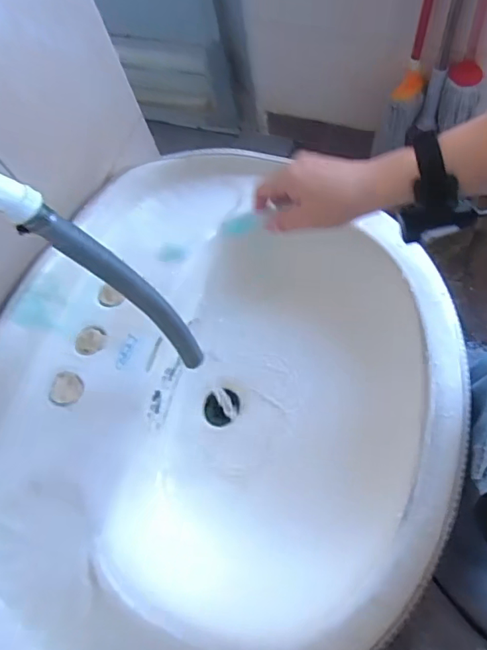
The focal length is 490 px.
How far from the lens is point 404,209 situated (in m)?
0.41

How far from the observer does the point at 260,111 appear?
1.45m

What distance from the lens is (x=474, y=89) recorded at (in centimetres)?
104.5

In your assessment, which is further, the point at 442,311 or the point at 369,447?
the point at 369,447

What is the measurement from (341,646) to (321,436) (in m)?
0.23

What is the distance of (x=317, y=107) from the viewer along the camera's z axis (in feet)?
4.60

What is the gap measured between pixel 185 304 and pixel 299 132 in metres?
1.06

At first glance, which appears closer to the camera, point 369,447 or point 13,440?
point 13,440

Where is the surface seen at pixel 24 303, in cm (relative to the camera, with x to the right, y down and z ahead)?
(-19.6, -2.7, 51.2)

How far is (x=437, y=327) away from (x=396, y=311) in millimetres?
108

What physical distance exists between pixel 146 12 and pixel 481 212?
1115 mm

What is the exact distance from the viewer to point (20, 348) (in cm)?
51.6

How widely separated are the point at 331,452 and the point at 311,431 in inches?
1.39

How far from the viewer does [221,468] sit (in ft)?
2.02

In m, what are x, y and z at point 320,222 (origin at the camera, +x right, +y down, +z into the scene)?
(0.074, -0.094, 0.425)

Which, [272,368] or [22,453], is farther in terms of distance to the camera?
[272,368]

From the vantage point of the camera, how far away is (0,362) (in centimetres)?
50.8

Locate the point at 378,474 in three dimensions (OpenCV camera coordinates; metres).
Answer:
(0.171, 0.176, 0.595)

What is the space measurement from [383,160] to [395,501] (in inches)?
15.56

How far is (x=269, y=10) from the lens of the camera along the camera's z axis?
116.6 cm

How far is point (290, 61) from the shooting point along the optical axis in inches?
51.22
